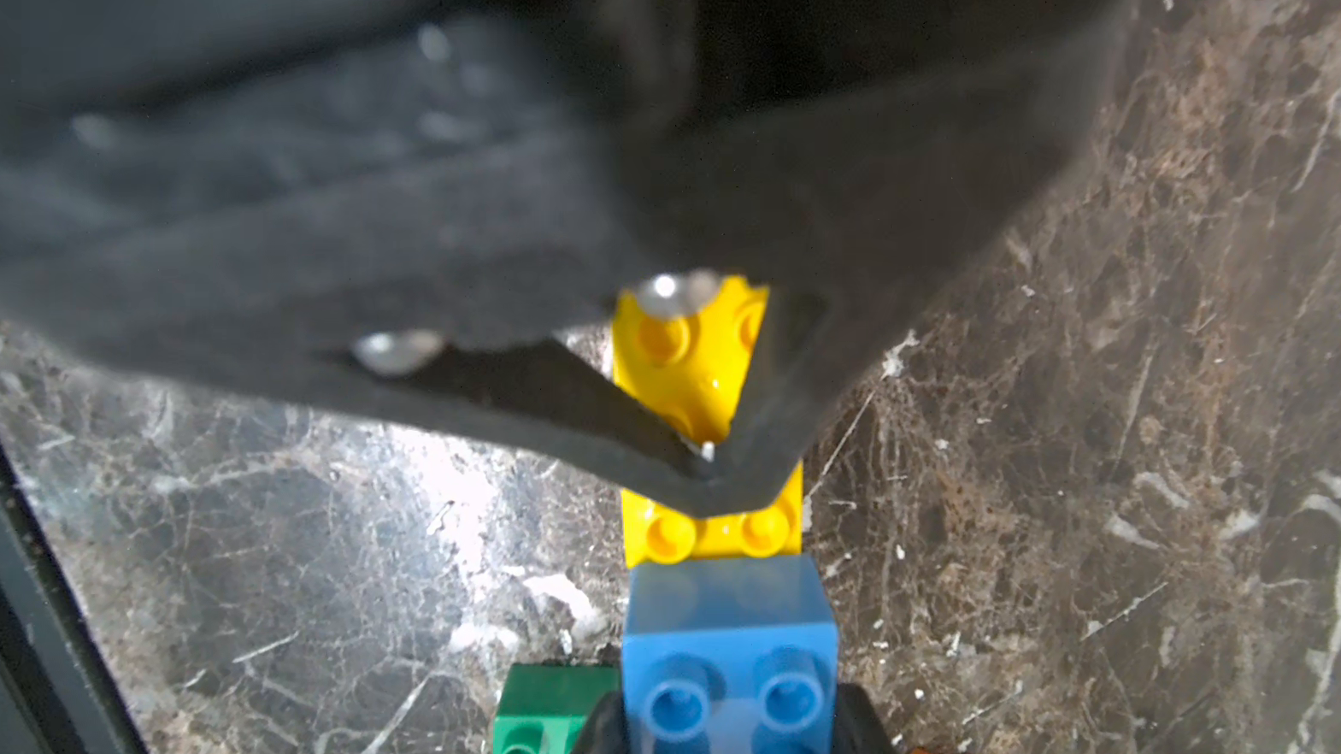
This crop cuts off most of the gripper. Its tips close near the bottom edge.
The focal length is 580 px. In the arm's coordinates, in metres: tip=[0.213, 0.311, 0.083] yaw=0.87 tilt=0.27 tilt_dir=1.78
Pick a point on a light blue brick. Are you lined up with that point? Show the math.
Light blue brick: pixel (729, 656)
Where the gripper would land: (733, 723)
Gap right in the image ≈ -0.002 m
Gap up in the image ≈ 0.016 m
Image right, in the arm's axes = (cos(yaw), sin(yaw)) = (cos(0.87), sin(0.87)) = (0.645, 0.764)
Image up, in the arm's axes = (-sin(yaw), cos(yaw)) = (-0.764, 0.645)
Move = gap right * image right + gap up * image up = -0.002 * (0.645, 0.764) + 0.016 * (-0.764, 0.645) = (-0.014, 0.009) m
Goal = tip + move = (0.213, 0.311) + (-0.014, 0.009) = (0.199, 0.320) m
Distance to move = sqrt((-0.014)^2 + 0.009^2) = 0.017 m
Lined up (within 0.02 m)? 0.017 < 0.02, so yes
